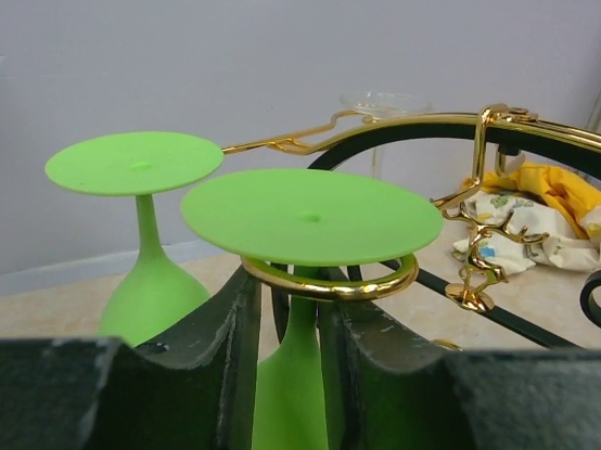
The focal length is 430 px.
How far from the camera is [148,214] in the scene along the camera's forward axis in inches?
7.38

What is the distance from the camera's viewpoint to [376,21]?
54.2 centimetres

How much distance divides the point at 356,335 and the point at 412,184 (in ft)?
2.16

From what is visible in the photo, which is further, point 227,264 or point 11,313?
point 227,264

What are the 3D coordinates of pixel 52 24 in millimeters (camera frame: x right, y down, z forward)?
(-247, -200, 404)

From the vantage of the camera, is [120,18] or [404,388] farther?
[120,18]

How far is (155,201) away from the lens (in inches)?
21.36

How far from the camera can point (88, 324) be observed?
0.45 meters

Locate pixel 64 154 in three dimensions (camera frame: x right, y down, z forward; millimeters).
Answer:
(-105, -31, 183)

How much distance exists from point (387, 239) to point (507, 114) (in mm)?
105

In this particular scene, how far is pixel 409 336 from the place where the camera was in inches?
3.23

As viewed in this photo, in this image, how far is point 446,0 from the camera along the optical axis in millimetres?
568

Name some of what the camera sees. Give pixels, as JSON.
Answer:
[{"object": "wine glass rack", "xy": [477, 120]}]

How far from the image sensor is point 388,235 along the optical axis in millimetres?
102

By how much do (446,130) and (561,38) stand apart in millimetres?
670

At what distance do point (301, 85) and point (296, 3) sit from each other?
0.10 metres

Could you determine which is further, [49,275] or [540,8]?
[540,8]

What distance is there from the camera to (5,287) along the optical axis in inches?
19.35
